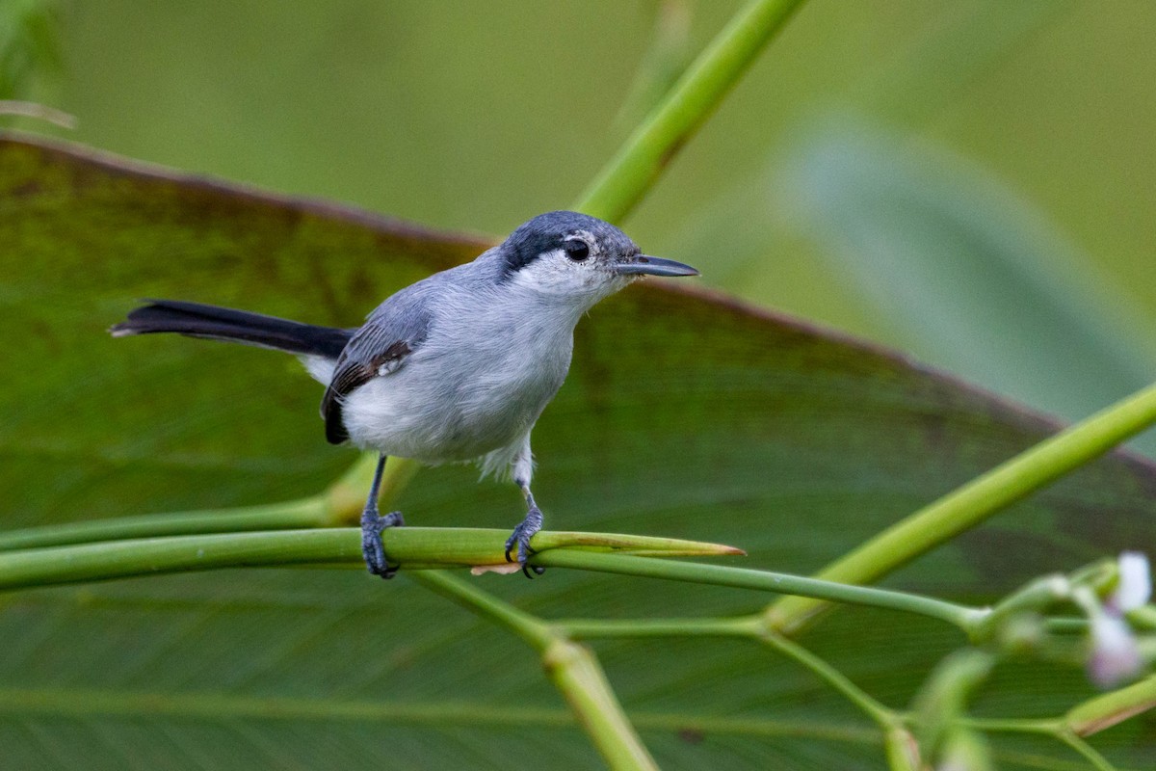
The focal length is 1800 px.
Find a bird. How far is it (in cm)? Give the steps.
Position in the image: (447, 354)
Edge pixels: (115, 335), (697, 271)
Span in pixels = √((697 − 115)² + (335 − 271)²) = 586 px
Real span ≈ 10.0 cm
Distance from the camera = focal length × real span ÷ span in pixels = 1800 × 10.0 ÷ 586 = 30.7 cm
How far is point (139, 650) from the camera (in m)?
0.359
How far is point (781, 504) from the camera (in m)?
0.351
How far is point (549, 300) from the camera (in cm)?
30.4
